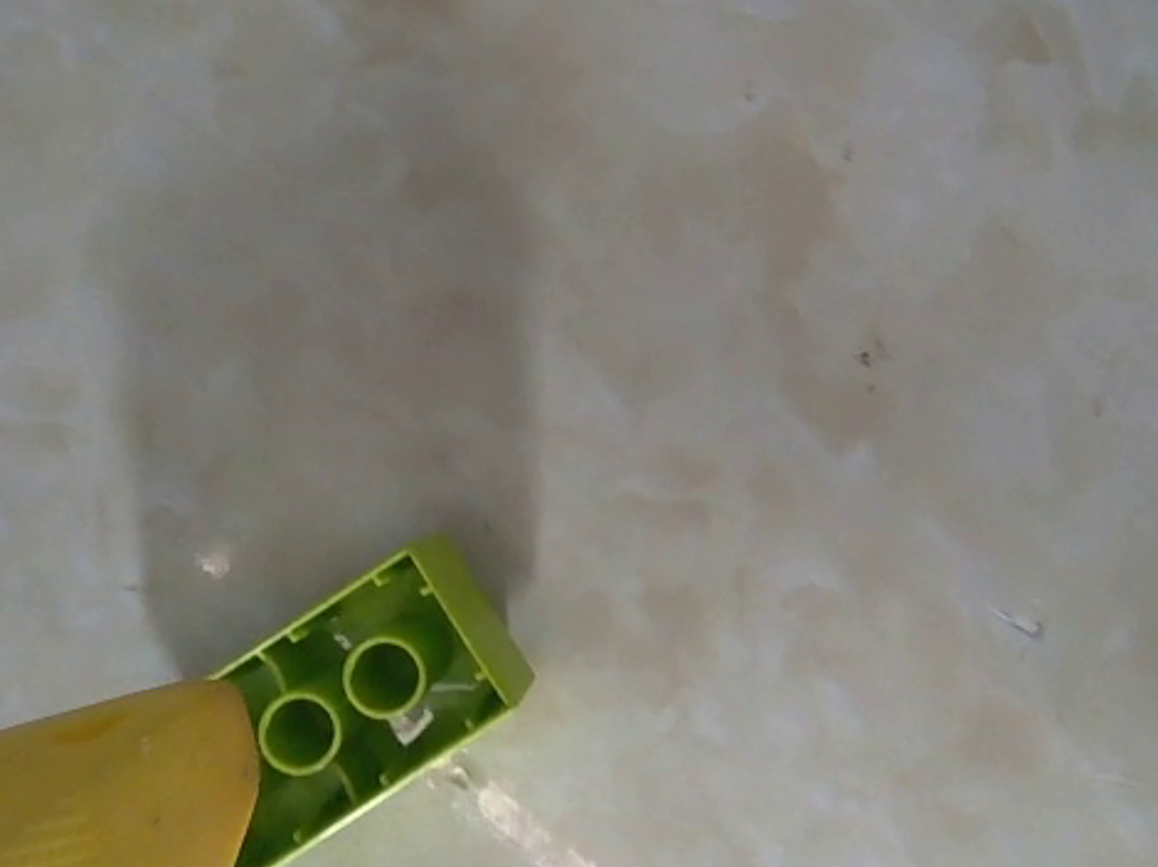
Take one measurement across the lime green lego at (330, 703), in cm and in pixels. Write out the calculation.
Real size ≈ 3.1 cm
Endpoints: (284, 634), (389, 792)
Size in pixels = √((389 − 284)² + (792 − 634)²) = 190 px
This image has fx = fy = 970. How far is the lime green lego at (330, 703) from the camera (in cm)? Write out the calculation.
Distance = focal length × real size / size in pixels = 970 × 3.1 / 190 = 15.8 cm
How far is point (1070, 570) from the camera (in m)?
0.179
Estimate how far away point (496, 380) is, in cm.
17.9
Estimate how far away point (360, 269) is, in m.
0.179
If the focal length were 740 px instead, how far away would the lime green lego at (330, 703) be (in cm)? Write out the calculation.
Distance = focal length × real size / size in pixels = 740 × 3.1 / 190 = 12.1 cm
